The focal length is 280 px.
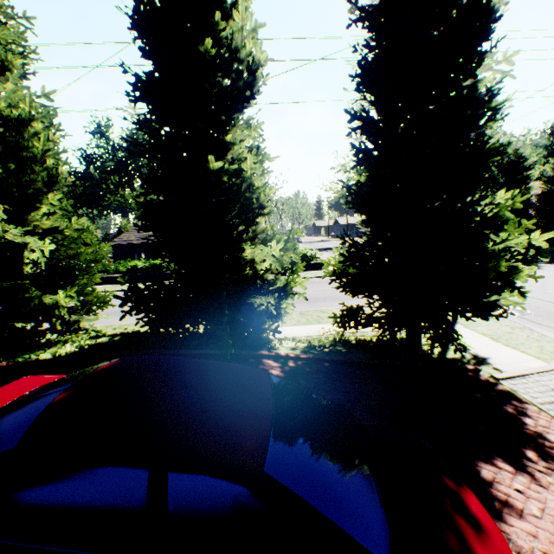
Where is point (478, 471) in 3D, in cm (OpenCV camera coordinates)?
(281, 271, 386)

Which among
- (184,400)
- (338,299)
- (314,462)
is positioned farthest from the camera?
(338,299)

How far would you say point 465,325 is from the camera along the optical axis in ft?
32.5

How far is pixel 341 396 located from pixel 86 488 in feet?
14.9

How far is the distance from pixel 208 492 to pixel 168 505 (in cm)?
24

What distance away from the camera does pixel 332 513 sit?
5.83 feet

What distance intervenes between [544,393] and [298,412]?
22.3 feet

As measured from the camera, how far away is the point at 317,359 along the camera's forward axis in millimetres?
6754

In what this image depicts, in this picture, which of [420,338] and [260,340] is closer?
[260,340]

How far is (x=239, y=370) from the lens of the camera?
2832 millimetres

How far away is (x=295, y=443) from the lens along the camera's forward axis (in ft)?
6.98

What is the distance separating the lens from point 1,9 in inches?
266

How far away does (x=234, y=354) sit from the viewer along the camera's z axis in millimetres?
6578

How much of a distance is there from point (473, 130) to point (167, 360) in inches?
316

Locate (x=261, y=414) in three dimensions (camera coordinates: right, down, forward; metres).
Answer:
(-0.12, 1.11, 2.24)

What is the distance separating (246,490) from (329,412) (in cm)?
139

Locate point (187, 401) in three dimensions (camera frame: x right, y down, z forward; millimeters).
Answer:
(-714, 990, 2207)

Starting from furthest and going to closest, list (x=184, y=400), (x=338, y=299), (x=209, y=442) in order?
(x=338, y=299) → (x=184, y=400) → (x=209, y=442)

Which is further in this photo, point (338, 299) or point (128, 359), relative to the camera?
point (338, 299)

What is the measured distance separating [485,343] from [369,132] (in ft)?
23.4

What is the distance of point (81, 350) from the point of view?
6.33m

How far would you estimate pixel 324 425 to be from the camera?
257cm

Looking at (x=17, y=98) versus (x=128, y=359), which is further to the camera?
(x=17, y=98)
